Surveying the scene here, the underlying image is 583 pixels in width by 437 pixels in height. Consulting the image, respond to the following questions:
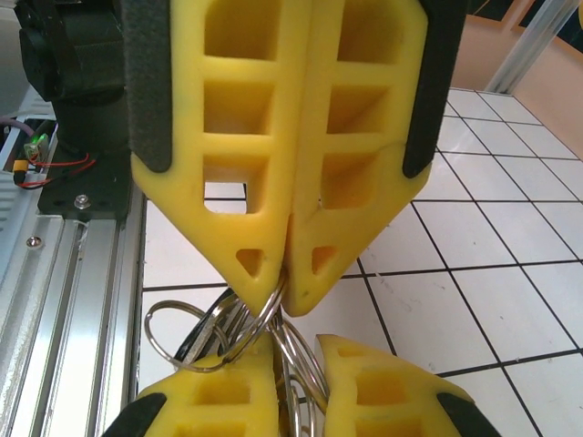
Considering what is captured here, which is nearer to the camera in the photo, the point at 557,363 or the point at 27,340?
the point at 27,340

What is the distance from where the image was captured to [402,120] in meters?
0.061

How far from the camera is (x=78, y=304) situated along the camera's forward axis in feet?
0.868

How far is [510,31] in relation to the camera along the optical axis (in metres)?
0.716

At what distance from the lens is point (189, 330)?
10.72 inches

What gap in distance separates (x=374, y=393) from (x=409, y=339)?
0.264 m

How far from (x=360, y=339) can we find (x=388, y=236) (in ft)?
0.424

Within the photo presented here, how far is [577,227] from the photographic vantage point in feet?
1.592

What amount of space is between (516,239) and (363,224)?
45.4 cm

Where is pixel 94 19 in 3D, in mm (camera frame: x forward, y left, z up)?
(263, 145, 150)

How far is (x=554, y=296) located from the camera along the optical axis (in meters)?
0.387

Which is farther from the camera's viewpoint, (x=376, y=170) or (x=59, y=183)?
(x=59, y=183)

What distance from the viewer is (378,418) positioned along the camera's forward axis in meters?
0.057

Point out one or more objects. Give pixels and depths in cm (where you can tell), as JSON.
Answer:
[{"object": "aluminium rail", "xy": [55, 300], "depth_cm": 26.2}, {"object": "keyring", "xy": [232, 329]}]

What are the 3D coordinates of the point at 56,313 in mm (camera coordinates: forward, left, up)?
(257, 169, -66)

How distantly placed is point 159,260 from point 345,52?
0.275 metres

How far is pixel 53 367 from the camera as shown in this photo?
0.235m

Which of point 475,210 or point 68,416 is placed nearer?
point 68,416
